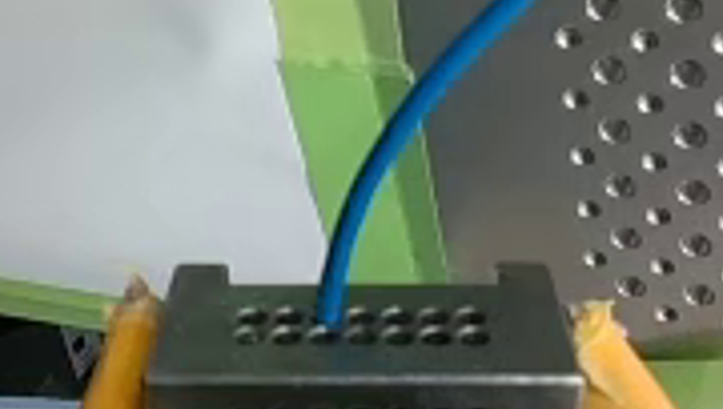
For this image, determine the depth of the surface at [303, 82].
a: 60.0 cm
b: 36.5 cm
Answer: b
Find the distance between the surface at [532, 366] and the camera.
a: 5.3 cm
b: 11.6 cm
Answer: b
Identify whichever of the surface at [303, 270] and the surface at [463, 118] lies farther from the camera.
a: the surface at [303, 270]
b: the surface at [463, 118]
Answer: a
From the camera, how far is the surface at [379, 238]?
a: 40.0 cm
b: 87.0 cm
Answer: a
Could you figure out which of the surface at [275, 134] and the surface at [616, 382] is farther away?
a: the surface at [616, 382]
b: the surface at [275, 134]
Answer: b
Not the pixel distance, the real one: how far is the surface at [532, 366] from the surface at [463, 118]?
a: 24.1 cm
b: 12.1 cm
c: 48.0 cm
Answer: a
